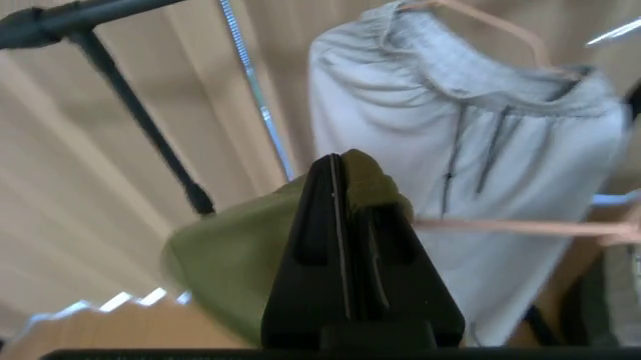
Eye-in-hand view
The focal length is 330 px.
Nearer to camera: the spot at <123, 295>, or the spot at <630, 335>?
spot at <630, 335>
What's the as-the-crow-flies distance from the spot at <400, 144> to the spot at <630, 335>, in centimeters?
65.1
What distance separates the spot at <326, 84> from the spot at <193, 335>, in centimeters?
112.2
Can you tell how far the spot at <400, 144> is from the camera, in centimeters?
49.1
need distance the spot at <161, 294> to the spot at <123, 295>
(Unit: centimeters)
14.4
